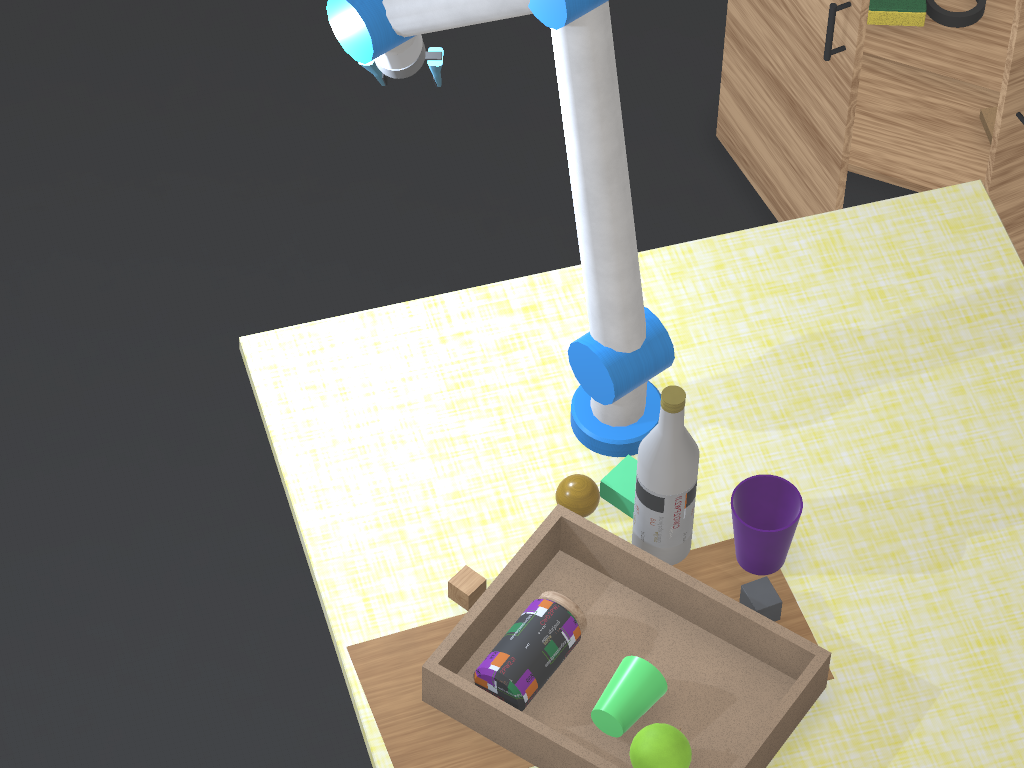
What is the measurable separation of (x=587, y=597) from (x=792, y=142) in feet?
4.723

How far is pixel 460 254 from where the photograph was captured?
19.543 feet

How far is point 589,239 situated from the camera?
451.2 centimetres

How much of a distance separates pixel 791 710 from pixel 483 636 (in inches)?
15.75

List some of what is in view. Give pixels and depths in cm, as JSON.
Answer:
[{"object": "block", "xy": [762, 598], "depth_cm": 456.6}, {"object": "cube", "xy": [466, 587], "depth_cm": 457.6}]

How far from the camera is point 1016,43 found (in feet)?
17.442

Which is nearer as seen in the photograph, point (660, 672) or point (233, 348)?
point (660, 672)

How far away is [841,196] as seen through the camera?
575.9 centimetres

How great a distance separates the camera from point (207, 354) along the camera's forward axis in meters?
5.817

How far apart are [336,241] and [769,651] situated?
1.664 meters

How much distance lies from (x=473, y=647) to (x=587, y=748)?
0.197m

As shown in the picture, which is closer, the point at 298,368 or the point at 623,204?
the point at 623,204

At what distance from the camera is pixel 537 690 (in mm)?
4472

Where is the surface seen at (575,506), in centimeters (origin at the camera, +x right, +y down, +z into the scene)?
(8.1, 15.5, 465.0)

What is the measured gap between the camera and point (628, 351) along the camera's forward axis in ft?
15.191

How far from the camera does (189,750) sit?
5349 mm

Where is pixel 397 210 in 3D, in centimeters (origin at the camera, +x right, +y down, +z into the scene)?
(-18.8, -28.5, 601.4)

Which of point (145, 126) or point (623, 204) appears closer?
point (623, 204)
